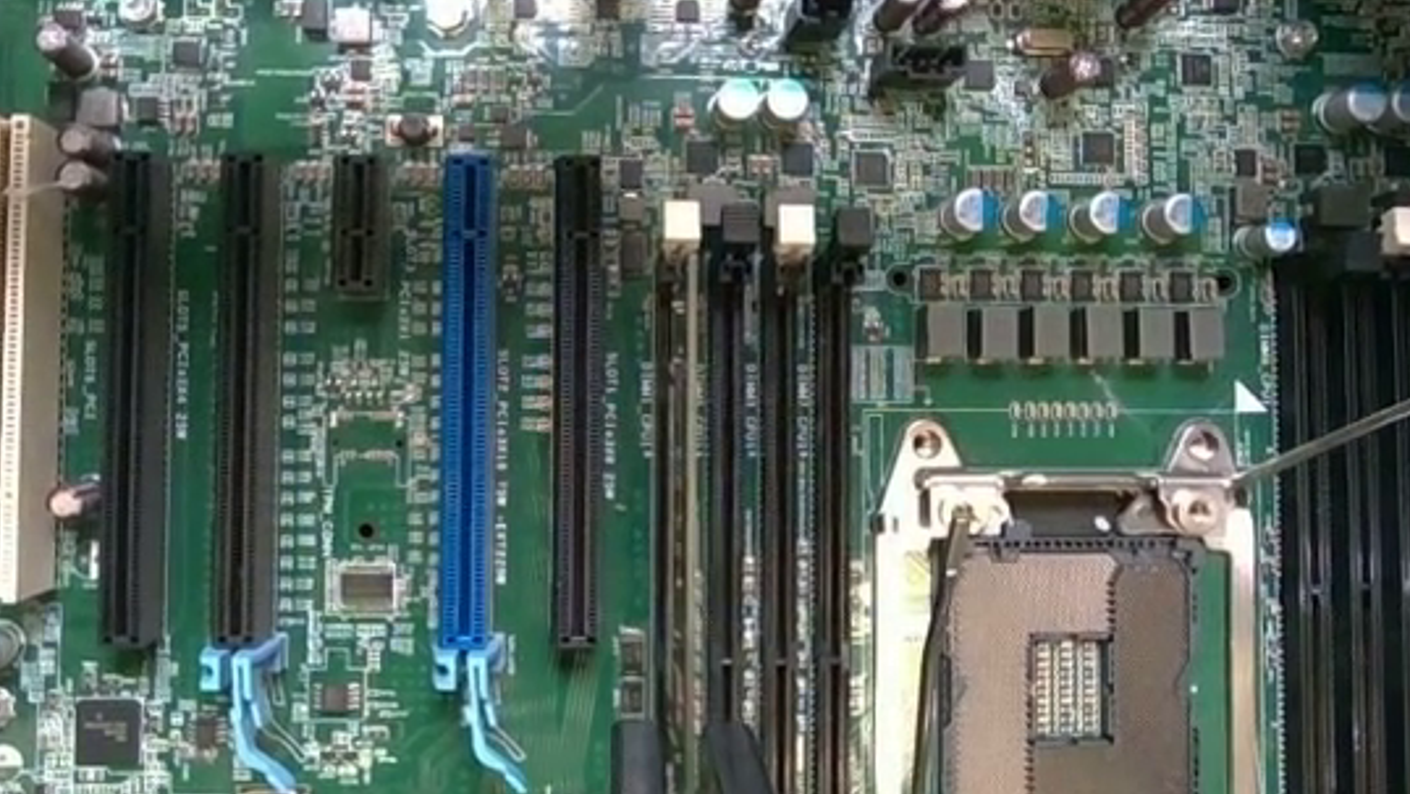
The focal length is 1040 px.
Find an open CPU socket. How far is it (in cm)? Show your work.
Position in the image: (1073, 680)
Edge pixels: (874, 647), (1256, 651)
Apparent size = sqrt((1256 - 874)**2 + (651 - 647)**2) = 382 px
Physical size ~ 7.7 cm
Depth = focal length * physical size / apparent size = 1040 * 7.7 / 382 = 21.0 cm
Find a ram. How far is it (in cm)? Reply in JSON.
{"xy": [682, 509], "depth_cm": 19.7}
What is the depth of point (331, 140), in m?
0.199
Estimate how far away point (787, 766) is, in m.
0.195
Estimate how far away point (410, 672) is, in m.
0.195
